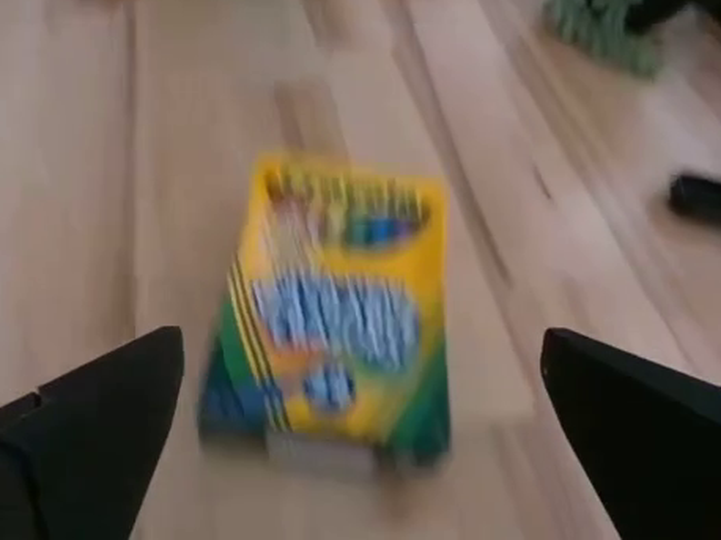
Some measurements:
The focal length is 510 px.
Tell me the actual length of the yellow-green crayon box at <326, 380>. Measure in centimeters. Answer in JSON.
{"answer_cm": 10.2}
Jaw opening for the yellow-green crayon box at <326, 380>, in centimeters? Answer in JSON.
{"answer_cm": 7.0}
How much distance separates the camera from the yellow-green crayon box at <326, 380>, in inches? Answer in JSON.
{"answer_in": 5.9}
